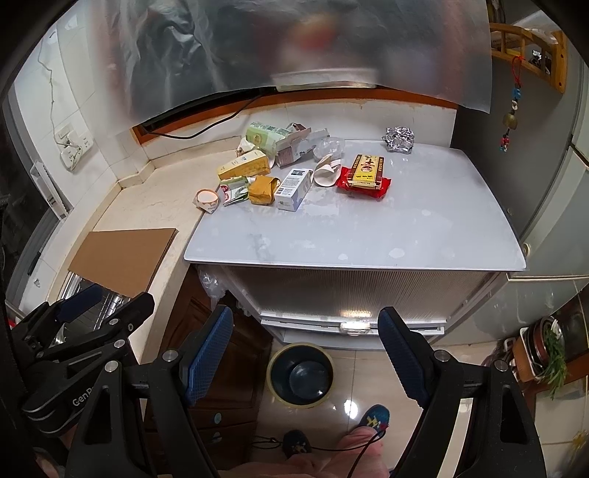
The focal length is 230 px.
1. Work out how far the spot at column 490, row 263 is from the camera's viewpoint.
Around 27.5 centimeters
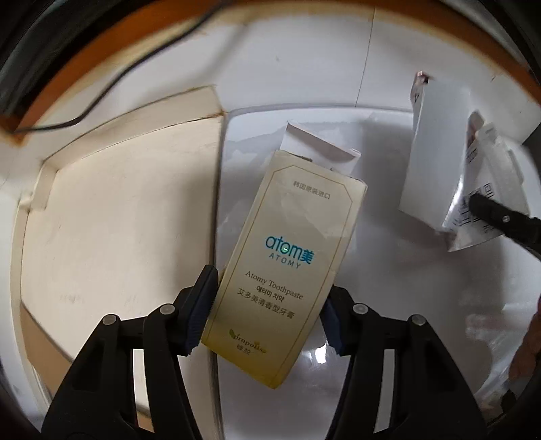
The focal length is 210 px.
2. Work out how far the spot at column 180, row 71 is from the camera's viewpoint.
Around 14.2 centimeters
